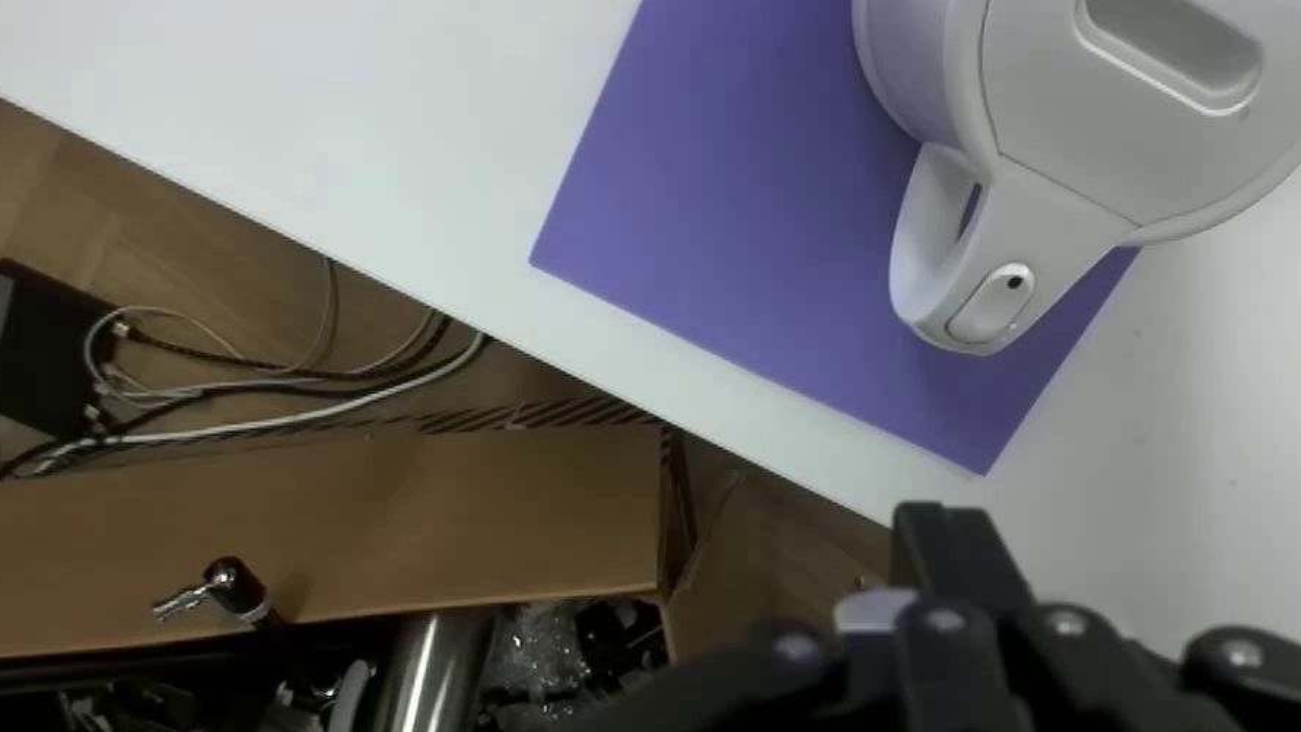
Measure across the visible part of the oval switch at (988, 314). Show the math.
Actual span ≈ 3.2 cm
Opposite edges: (964, 343), (1028, 269)
Apparent span = √((1028 - 964)² + (343 - 269)²) = 98 px
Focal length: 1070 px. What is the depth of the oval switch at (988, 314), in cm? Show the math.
Distance = focal length · actual span / apparent span = 1070 · 3.2 / 98 = 34.9 cm
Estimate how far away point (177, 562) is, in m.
0.945
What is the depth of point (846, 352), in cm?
53.0
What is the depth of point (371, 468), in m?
1.049
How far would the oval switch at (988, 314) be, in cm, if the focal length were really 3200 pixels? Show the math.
Distance = focal length · actual span / apparent span = 3200 · 3.2 / 98 = 104.5 cm
